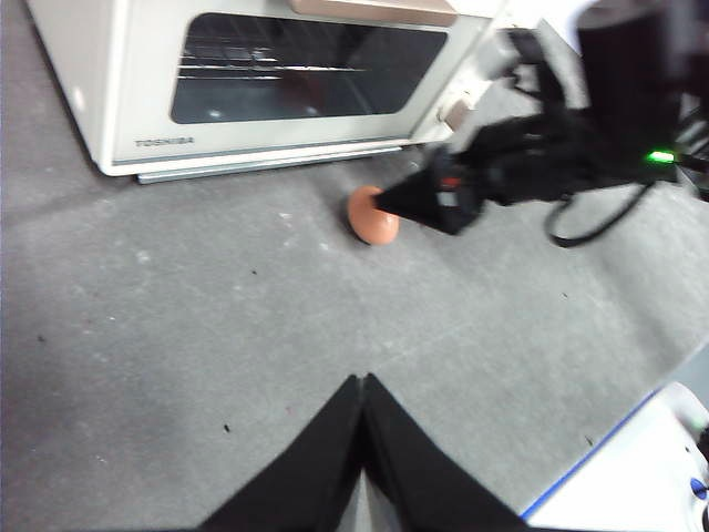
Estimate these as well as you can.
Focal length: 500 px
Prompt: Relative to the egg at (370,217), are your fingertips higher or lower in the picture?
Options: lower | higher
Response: lower

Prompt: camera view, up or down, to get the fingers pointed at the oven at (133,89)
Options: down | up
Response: up

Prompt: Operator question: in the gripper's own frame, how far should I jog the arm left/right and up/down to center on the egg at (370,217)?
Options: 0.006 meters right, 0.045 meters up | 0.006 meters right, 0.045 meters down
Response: 0.006 meters right, 0.045 meters down

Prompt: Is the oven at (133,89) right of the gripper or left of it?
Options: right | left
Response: left

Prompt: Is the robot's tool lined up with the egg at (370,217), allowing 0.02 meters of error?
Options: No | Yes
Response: No

